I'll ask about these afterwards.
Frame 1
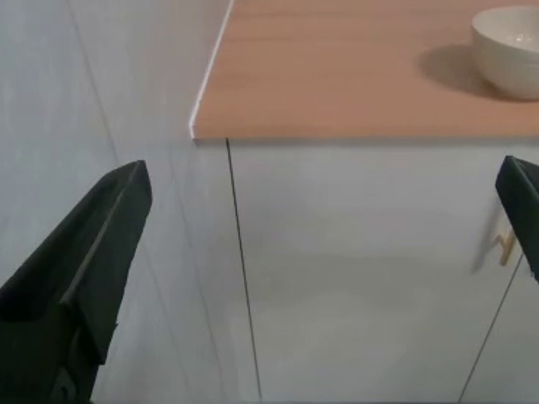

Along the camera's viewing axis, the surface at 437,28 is 66 cm out.
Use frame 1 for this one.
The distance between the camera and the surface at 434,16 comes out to 69 cm.
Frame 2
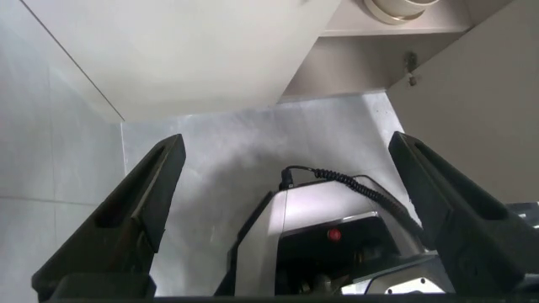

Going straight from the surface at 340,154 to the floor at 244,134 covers 32 cm.
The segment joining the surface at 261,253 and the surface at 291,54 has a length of 40 cm.
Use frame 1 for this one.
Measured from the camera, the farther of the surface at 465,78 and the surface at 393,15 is the surface at 393,15.
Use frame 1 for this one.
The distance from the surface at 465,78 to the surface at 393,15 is 22 cm.
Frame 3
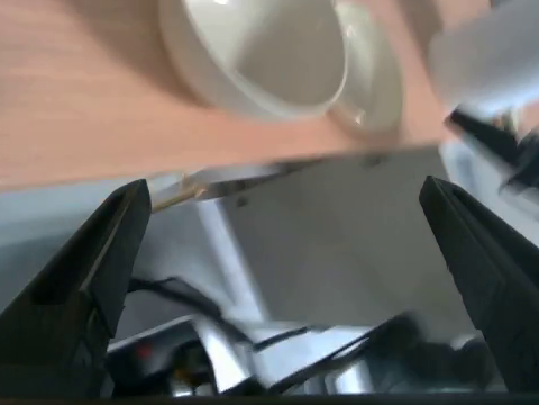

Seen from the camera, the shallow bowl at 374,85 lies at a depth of 44 cm.
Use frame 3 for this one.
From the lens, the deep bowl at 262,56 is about 29 cm away.
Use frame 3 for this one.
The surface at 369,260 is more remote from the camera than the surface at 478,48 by 22 cm.
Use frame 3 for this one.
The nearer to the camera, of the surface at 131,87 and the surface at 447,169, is the surface at 131,87.
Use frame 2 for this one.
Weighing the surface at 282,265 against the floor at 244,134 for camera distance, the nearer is the surface at 282,265.
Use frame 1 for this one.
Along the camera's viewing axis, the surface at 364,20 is 67 cm out.
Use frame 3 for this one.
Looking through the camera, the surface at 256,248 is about 100 cm away.
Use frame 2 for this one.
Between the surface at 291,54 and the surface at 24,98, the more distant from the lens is the surface at 291,54.
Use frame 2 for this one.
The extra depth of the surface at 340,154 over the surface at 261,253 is 35 cm.
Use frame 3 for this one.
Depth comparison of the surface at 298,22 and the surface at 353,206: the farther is the surface at 353,206.
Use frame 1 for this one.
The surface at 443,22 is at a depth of 67 cm.
